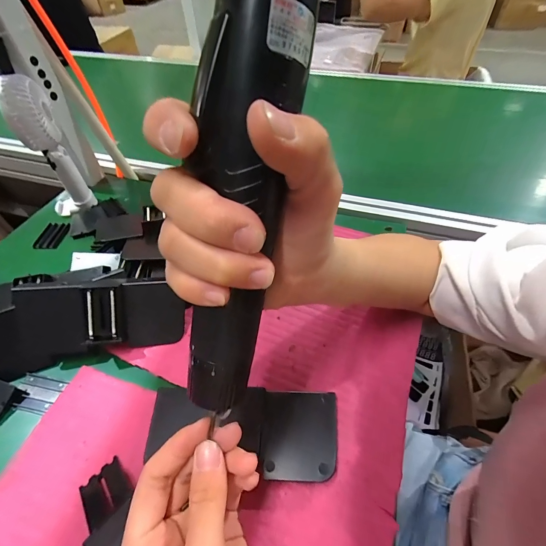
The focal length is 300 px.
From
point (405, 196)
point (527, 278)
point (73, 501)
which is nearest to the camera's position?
point (527, 278)

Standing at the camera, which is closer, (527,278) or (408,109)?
(527,278)

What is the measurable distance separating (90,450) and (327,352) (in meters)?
0.24

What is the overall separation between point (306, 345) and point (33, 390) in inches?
11.30

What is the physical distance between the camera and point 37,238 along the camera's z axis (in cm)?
46.6

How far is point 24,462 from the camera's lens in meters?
0.27

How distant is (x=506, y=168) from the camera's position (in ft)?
3.96

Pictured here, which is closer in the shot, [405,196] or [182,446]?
[182,446]

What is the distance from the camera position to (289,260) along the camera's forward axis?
154 millimetres

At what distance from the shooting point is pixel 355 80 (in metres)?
0.91

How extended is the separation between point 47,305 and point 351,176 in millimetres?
1260

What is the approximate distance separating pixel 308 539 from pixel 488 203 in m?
1.53

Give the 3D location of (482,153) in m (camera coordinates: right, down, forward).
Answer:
(0.781, -0.446, 1.132)

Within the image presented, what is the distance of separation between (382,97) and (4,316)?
105.5 cm

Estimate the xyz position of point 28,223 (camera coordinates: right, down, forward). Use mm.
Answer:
(-389, -78, 484)

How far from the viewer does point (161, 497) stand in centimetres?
17.1

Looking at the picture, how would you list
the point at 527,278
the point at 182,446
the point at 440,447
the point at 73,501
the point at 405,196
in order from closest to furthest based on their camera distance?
the point at 182,446 < the point at 527,278 < the point at 73,501 < the point at 440,447 < the point at 405,196

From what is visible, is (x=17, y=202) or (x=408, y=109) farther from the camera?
(x=17, y=202)

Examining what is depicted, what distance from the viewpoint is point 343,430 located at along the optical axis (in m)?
0.28

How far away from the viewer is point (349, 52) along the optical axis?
991 mm

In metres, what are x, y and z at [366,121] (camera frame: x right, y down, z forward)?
(0.326, -0.528, 1.058)

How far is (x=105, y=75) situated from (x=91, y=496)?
49.50 inches

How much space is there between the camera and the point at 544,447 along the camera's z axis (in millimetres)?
207
